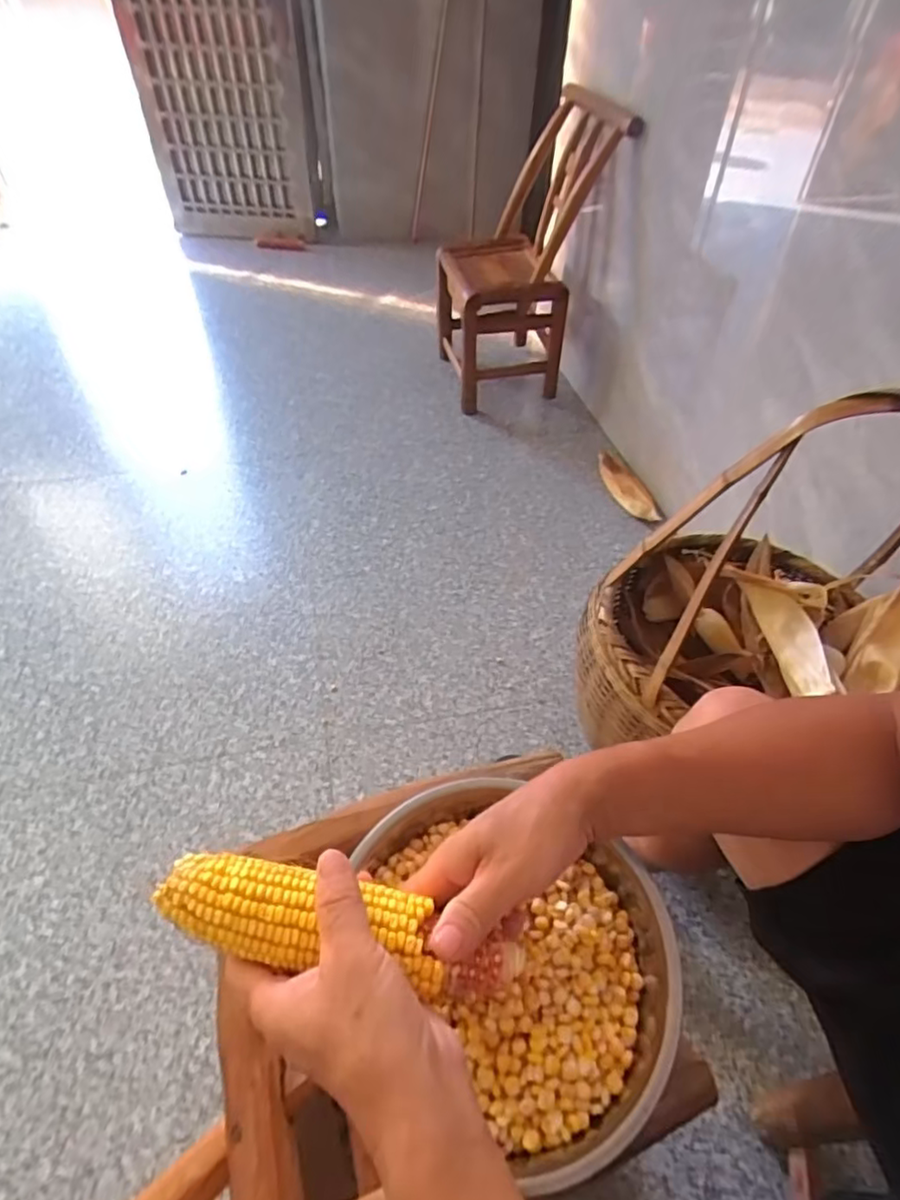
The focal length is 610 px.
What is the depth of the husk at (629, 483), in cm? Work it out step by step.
Opposite edges: (599, 453), (659, 522)
Actual size ≈ 20.5 cm
Size in the image = √((659 - 599)² + (522 - 453)²) = 91 px
Depth = focal length · actual size / size in the image = 610 · 20.5 / 91 = 137.4 cm
